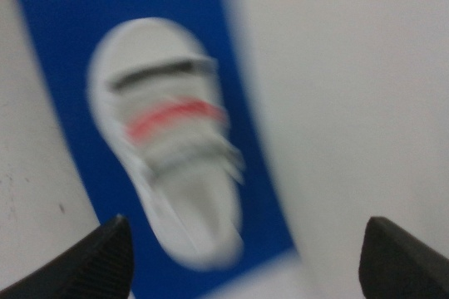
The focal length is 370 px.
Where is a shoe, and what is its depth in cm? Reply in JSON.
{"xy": [160, 116], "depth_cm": 19.1}
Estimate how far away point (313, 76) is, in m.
0.231
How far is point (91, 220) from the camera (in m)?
0.207
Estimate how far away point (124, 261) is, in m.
0.112
